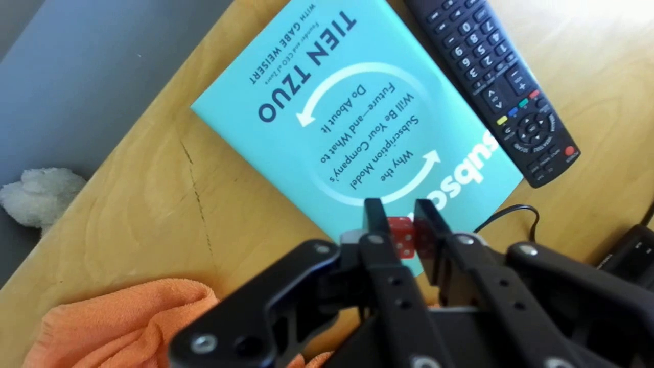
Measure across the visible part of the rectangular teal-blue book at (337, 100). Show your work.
Actual size ~ 23.4 cm
Opposite edges: (262, 30), (473, 228)
Apparent size = sqrt((473 - 262)**2 + (228 - 30)**2) = 289 px
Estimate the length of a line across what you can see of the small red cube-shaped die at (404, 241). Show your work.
Actual size ~ 1.9 cm
Opposite edges: (399, 216), (408, 259)
Apparent size = sqrt((408 - 399)**2 + (259 - 216)**2) = 44 px
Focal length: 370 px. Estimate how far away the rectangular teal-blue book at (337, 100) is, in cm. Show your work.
Depth = focal length * actual size / apparent size = 370 * 23.4 / 289 = 30.0 cm
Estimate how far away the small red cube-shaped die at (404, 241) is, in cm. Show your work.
Depth = focal length * actual size / apparent size = 370 * 1.9 / 44 = 16.0 cm
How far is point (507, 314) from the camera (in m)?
0.09
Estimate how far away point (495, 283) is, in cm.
9.7
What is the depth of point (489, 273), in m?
0.10
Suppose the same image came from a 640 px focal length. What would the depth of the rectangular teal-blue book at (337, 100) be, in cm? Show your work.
Depth = focal length * actual size / apparent size = 640 * 23.4 / 289 = 51.8 cm
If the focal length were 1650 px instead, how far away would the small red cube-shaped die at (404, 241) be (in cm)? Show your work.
Depth = focal length * actual size / apparent size = 1650 * 1.9 / 44 = 71.2 cm
